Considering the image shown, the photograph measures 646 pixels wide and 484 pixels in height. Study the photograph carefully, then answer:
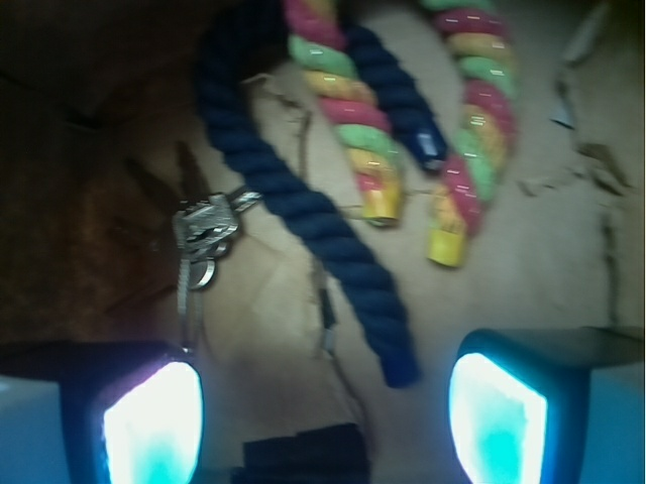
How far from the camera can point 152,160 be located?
0.142 metres

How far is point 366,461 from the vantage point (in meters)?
0.115

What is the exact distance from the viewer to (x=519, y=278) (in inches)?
4.37

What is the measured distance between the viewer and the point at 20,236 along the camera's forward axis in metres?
0.108

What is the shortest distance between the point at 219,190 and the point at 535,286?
0.122 meters

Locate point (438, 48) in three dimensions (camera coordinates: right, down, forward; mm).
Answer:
(49, -73, 119)

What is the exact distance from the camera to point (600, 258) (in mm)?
105

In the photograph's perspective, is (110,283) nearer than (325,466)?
No

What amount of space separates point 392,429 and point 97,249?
13.7 centimetres

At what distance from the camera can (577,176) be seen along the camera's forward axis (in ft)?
0.353

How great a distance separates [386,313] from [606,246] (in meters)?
0.079

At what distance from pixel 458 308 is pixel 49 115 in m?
0.163

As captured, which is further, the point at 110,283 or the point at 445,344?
the point at 110,283

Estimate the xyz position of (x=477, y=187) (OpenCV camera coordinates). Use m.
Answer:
(0.054, -0.019, 0.104)

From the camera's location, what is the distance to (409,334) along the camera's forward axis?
0.116 m

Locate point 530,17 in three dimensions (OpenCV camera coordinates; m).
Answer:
(0.081, -0.084, 0.110)

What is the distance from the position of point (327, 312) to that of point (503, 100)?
0.093 meters

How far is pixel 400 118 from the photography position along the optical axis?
0.369 ft

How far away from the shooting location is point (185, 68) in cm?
13.6

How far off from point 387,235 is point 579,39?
93mm

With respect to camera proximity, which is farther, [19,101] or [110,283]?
[110,283]
